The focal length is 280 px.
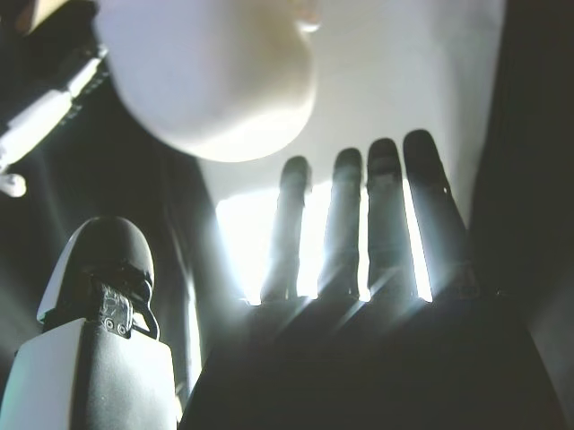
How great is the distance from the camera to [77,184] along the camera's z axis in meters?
0.70

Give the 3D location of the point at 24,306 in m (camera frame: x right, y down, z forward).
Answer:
(-0.745, 0.237, 0.709)

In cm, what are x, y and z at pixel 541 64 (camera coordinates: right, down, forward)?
(33.6, -21.8, 38.3)

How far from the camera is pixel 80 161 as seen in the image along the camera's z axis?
0.70m

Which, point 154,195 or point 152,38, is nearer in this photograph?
point 152,38

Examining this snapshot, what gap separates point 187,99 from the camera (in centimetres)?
19.3

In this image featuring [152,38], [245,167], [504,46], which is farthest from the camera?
[245,167]

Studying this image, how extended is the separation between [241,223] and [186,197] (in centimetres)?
18.7

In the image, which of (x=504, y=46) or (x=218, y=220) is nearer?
(x=504, y=46)

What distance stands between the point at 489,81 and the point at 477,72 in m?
0.02

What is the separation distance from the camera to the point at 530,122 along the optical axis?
418 mm

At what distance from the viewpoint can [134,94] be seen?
19.6 cm

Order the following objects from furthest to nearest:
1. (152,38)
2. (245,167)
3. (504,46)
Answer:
(245,167), (504,46), (152,38)

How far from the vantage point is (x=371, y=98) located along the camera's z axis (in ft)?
1.60

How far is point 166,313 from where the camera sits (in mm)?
803

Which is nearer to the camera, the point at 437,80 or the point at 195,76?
the point at 195,76

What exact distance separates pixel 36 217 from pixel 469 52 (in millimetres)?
977

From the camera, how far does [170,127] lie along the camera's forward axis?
0.20m

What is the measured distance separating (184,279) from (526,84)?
0.88 meters

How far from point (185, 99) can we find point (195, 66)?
2.3 cm

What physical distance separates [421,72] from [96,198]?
818mm

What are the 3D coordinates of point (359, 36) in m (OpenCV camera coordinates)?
(0.086, -0.290, 0.442)

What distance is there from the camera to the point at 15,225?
0.65 meters
